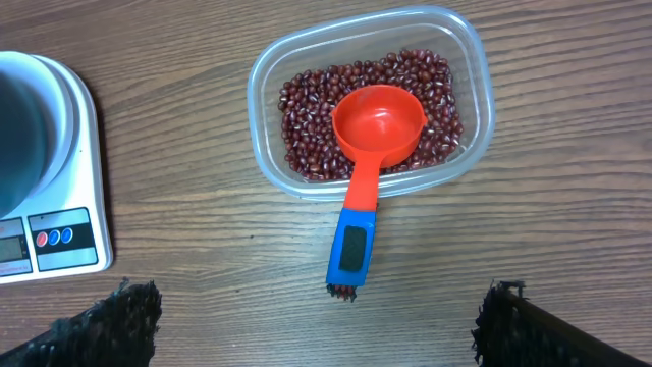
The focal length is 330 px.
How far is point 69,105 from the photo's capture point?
302 mm

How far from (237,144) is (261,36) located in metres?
0.105

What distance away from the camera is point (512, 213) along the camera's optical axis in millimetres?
265

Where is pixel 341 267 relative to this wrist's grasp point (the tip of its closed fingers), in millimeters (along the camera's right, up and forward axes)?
(11, -14, 93)

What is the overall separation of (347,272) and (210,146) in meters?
0.194

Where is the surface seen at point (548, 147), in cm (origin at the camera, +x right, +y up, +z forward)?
(18.1, 2.8, 26.3)

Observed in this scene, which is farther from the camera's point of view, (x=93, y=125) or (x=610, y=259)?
(x=93, y=125)

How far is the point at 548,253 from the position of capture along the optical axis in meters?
0.259

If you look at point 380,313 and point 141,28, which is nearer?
point 380,313

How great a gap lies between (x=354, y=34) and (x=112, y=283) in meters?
0.319

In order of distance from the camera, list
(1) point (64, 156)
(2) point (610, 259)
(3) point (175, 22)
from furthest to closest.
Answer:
(3) point (175, 22) > (1) point (64, 156) > (2) point (610, 259)

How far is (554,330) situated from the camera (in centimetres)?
6.8

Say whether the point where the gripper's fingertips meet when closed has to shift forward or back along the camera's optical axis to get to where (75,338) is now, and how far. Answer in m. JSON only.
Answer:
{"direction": "back", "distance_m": 0.031}

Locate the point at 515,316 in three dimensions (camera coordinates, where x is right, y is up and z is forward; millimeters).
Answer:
(47, -33, 80)

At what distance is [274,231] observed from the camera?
0.297m

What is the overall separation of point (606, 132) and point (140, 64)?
1.382 ft

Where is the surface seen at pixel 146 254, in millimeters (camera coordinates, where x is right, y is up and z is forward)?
(-171, -70, 318)

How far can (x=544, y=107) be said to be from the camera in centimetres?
26.6

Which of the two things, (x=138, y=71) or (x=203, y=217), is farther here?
(x=138, y=71)

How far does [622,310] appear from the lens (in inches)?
9.76

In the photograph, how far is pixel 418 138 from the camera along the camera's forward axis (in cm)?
22.6

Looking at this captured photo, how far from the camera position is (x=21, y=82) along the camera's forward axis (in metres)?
0.298

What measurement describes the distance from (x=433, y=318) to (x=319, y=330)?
96 mm

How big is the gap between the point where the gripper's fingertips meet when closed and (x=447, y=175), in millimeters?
143

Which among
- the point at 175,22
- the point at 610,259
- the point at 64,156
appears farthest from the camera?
the point at 175,22

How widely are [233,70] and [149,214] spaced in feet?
0.528

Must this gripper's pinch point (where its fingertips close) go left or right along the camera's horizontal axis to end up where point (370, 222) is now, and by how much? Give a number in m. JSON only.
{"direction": "right", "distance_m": 0.028}
